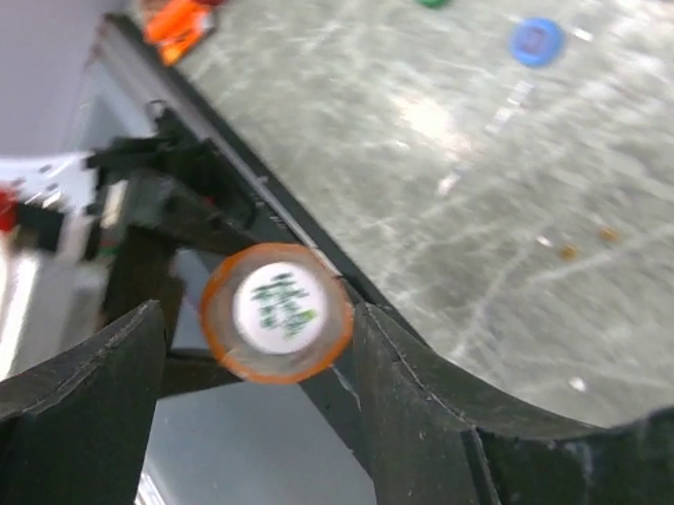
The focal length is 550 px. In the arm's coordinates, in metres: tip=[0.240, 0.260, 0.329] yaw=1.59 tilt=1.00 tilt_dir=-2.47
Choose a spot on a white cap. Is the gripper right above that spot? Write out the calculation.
White cap: pixel (280, 306)
Where the gripper would land: (589, 226)
Offset right in the image ≈ -0.016 m
Offset up in the image ≈ -0.006 m
Image right, in the arm's axes = (cos(yaw), sin(yaw)) = (cos(1.59), sin(1.59)) = (-0.019, 1.000)
Image up, in the arm's axes = (-sin(yaw), cos(yaw)) = (-1.000, -0.019)
Move = offset right × image right + offset up × image up = -0.016 × (-0.019, 1.000) + (-0.006) × (-1.000, -0.019) = (0.006, -0.016) m
Target = tip + move = (0.240, 0.260) + (0.006, -0.016) = (0.246, 0.244) m
Distance to move = √(0.006² + (-0.016)²) = 0.017 m
Lined up (within 0.02 m)? 0.017 < 0.02, so yes
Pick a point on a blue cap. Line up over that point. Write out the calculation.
Blue cap: pixel (537, 40)
Where the gripper would land: (589, 226)
Offset right in the image ≈ -0.040 m
Offset up in the image ≈ 0.128 m
Image right, in the arm's axes = (cos(yaw), sin(yaw)) = (cos(1.59), sin(1.59)) = (-0.019, 1.000)
Image up, in the arm's axes = (-sin(yaw), cos(yaw)) = (-1.000, -0.019)
Move = offset right × image right + offset up × image up = -0.040 × (-0.019, 1.000) + 0.128 × (-1.000, -0.019) = (-0.127, -0.042) m
Target = tip + move = (0.240, 0.260) + (-0.127, -0.042) = (0.113, 0.218) m
Distance to move = √((-0.127)² + (-0.042)²) = 0.134 m
Lined up before moving (within 0.02 m)? 0.134 ≥ 0.02, so no
